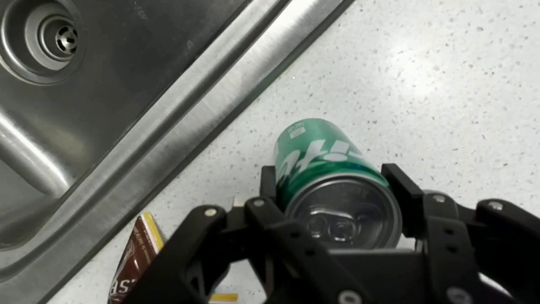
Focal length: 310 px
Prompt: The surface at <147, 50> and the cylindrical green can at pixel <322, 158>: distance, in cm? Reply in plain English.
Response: Around 28.8 centimeters.

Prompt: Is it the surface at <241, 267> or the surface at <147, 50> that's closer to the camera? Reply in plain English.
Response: the surface at <241, 267>

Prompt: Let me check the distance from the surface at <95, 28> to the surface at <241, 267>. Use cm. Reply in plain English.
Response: Roughly 30.7 centimeters in a straight line.

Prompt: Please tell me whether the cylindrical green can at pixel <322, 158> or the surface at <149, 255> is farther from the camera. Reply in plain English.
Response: The surface at <149, 255> is further away.

